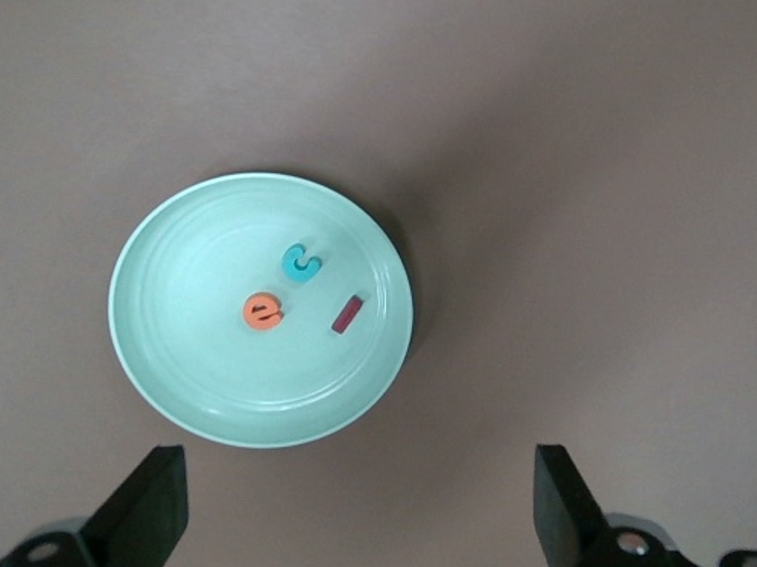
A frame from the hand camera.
After going 160mm forward, am I still short of the green plate at 237,383?
=> yes
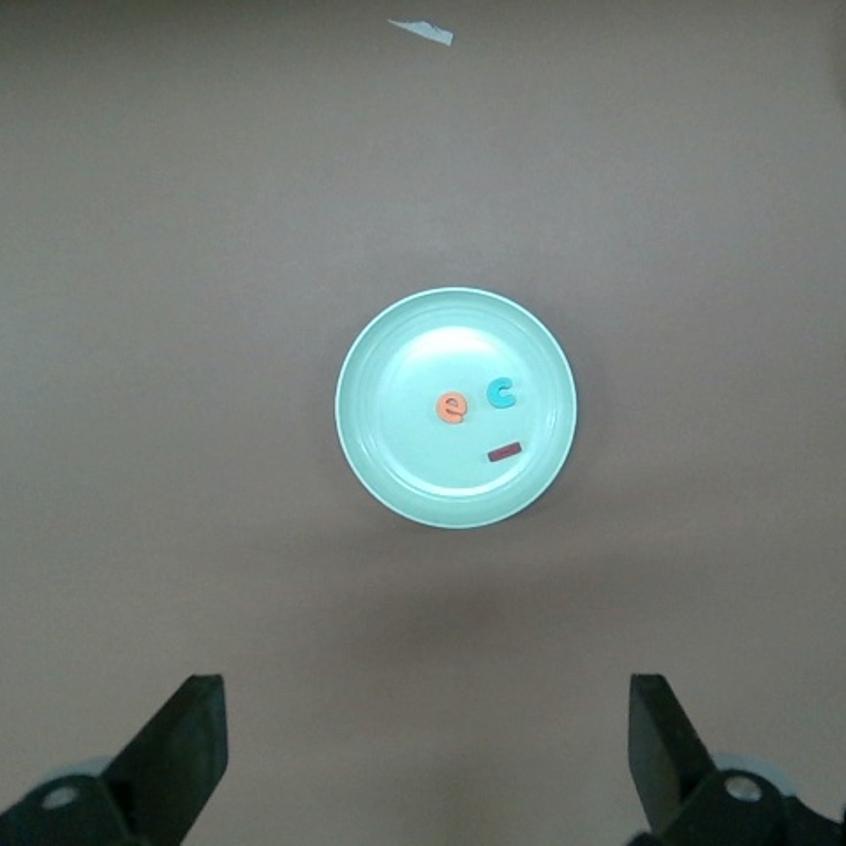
After going 200mm forward, am I still short of the green plate at 460,459?
=> yes
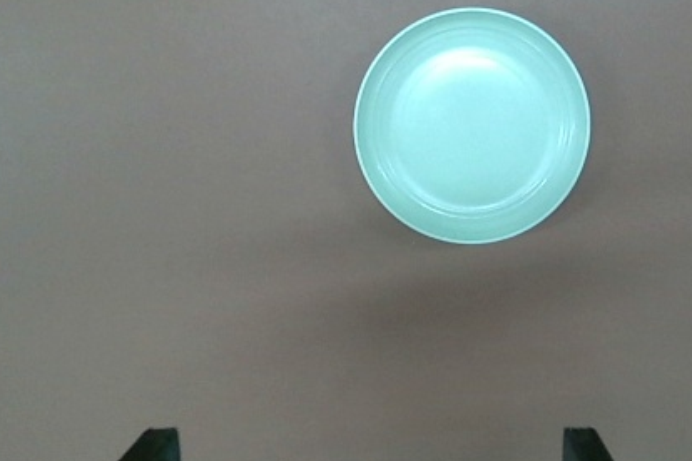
After going 810mm forward, am I still short of the green plate at 473,114?
=> no
